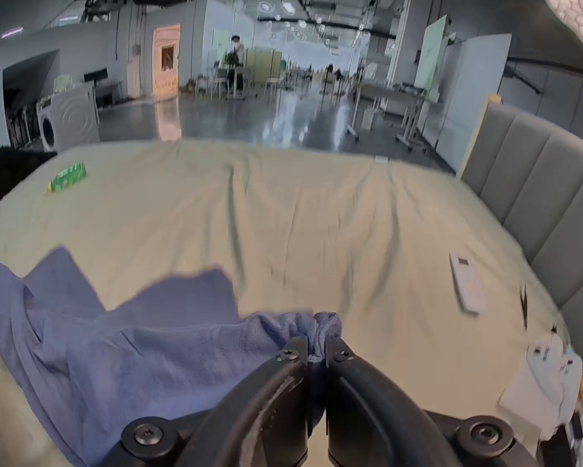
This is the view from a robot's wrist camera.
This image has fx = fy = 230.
- what's the gap in depth from the point at [194, 171] to the point at [124, 154]
- ~12.5 cm
- Give an estimate of the distance between the point at [293, 173] and the point at [279, 41].
- ~679.3 cm
- what depth is the point at [147, 85] at
- ~539.2 cm
- Distance, the point at [194, 171] to the point at [190, 249]?
- ~32.3 cm
- Which sits closer to the camera, the point at [279, 41] or the point at [293, 173], in this frame?
- The point at [293, 173]
- Determine the distance from the point at [243, 125] to the point at [147, 85].
- ~548.2 cm
